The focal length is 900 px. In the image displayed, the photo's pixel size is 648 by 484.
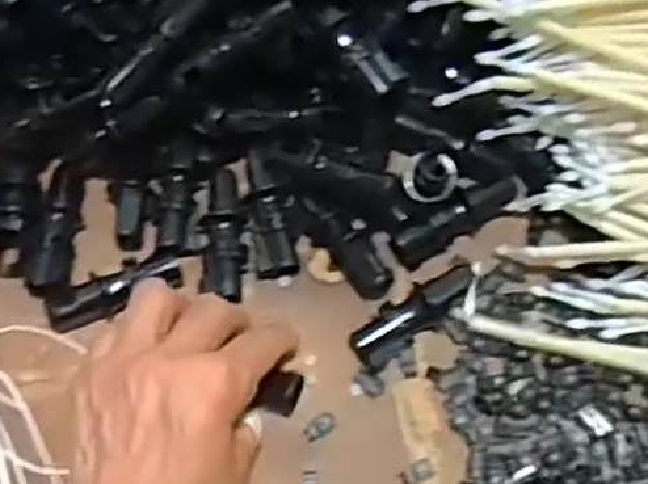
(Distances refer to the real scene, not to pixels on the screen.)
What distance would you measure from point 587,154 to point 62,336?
268 mm

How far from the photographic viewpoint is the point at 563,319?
1.439 feet

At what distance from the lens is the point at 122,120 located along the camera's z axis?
1.394 feet

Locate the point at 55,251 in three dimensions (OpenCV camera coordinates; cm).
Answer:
(-13.0, 0.4, 43.1)

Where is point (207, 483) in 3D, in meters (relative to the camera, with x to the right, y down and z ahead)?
(-0.044, 0.092, 0.341)

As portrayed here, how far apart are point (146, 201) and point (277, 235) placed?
0.07 meters

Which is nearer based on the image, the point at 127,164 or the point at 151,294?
the point at 151,294

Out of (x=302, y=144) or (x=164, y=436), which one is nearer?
(x=164, y=436)

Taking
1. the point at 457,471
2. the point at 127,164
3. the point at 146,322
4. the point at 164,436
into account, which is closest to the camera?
the point at 164,436

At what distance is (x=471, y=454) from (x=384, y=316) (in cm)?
7.4

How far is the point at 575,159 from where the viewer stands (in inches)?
17.15

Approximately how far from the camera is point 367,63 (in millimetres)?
430

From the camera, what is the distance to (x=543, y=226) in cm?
46.3

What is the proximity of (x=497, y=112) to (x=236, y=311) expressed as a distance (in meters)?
0.17

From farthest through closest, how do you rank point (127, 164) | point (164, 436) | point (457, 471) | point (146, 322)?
point (127, 164) → point (457, 471) → point (146, 322) → point (164, 436)

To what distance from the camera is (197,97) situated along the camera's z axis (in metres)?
0.43

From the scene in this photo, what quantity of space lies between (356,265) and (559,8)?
0.503ft

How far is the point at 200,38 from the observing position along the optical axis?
1.407 feet

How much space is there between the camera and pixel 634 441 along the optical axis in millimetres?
418

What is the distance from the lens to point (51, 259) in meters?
0.43

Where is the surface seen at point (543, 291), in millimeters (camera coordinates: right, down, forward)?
(107, 24, 440)

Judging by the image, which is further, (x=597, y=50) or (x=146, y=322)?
(x=597, y=50)
